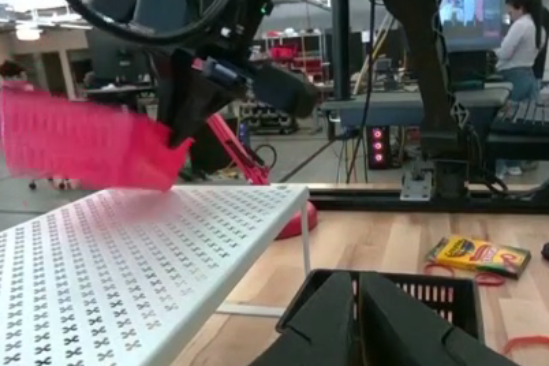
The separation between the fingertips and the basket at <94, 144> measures 291mm.
